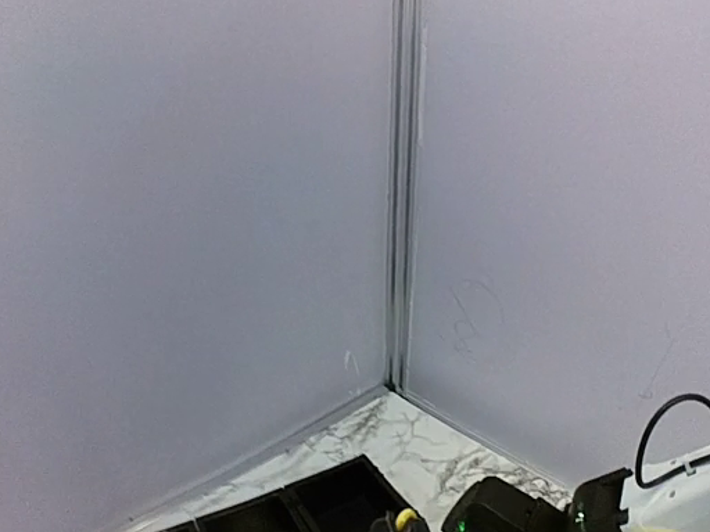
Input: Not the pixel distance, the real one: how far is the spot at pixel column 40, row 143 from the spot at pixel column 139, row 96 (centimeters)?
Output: 12
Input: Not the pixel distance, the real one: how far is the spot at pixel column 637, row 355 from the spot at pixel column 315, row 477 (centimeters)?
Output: 45
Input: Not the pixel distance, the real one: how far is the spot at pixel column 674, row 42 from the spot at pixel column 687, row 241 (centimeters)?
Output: 23
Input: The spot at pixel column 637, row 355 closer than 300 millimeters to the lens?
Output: nope
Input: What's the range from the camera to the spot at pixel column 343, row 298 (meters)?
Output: 0.76
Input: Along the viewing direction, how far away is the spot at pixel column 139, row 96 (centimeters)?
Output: 46
